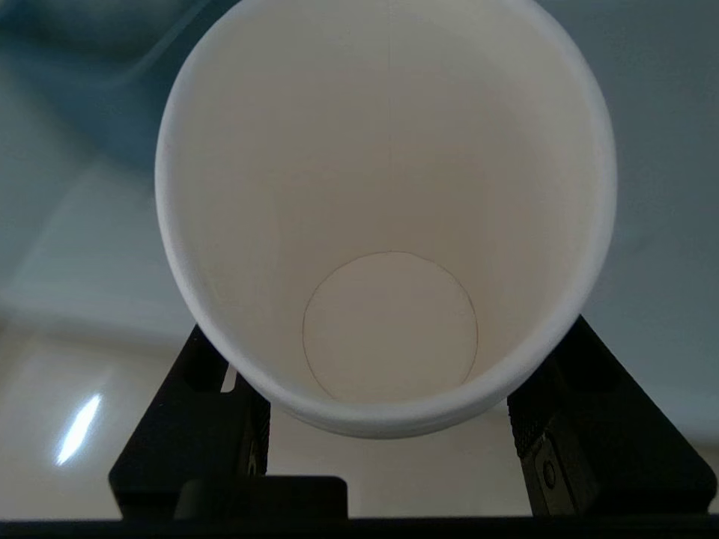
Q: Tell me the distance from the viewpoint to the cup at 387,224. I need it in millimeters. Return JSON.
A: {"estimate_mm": 154}
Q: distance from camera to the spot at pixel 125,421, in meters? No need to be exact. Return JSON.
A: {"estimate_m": 0.24}
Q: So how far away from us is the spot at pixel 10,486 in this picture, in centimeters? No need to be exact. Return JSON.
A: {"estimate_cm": 24}
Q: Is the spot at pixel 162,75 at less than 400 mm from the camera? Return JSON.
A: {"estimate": true}
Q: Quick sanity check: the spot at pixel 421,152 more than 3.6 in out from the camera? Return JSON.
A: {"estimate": true}
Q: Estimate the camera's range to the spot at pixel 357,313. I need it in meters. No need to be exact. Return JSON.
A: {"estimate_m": 0.16}
